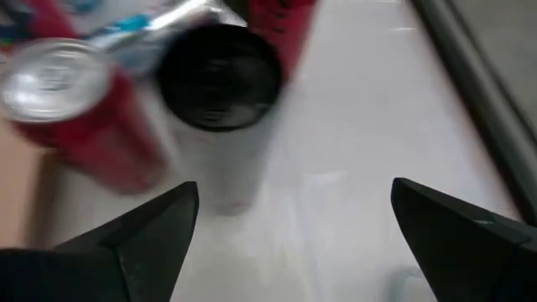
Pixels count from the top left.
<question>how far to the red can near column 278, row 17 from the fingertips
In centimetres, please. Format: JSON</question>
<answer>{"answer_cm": 16.1}</answer>
